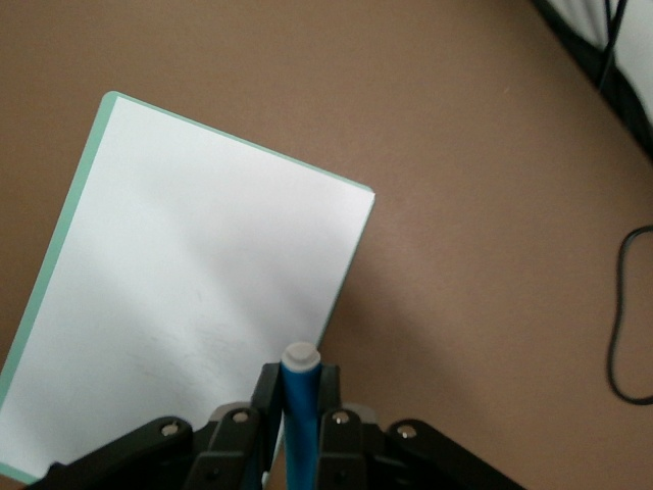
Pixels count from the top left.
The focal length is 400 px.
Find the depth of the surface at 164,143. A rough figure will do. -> 12 in.
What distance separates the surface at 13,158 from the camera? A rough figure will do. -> 12 in.
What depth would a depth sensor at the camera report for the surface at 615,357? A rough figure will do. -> 12 in.
